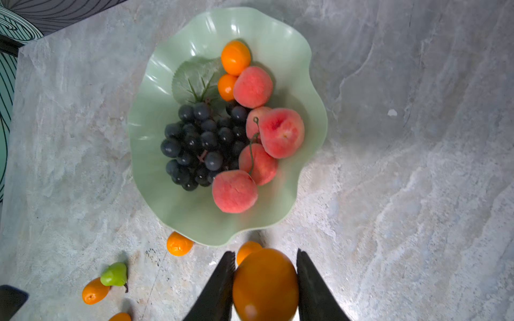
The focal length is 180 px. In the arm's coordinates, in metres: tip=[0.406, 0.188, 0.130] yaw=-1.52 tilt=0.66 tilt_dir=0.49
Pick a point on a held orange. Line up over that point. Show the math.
Held orange: at (265, 283)
Where the gripper would land: (262, 261)
Gap right in the picture ≈ 0.007 m
Gap up in the picture ≈ -0.001 m
Picture right, in the arm's axes = (cos(yaw), sin(yaw)) = (cos(-1.52), sin(-1.52)) = (0.051, -0.999)
Picture up, in the arm's axes = (-sin(yaw), cos(yaw)) = (0.999, 0.051)
Move = gap right × picture right + gap up × picture up = 0.007 × (0.051, -0.999) + (-0.001) × (0.999, 0.051) = (-0.001, -0.007) m
New position = tip + move = (0.406, 0.188) + (-0.001, -0.007) = (0.405, 0.181) m
Distance to move = √((-0.001)² + (-0.007)²) = 0.007 m
Already lined up (within 0.02 m)? 0.007 < 0.02, so yes
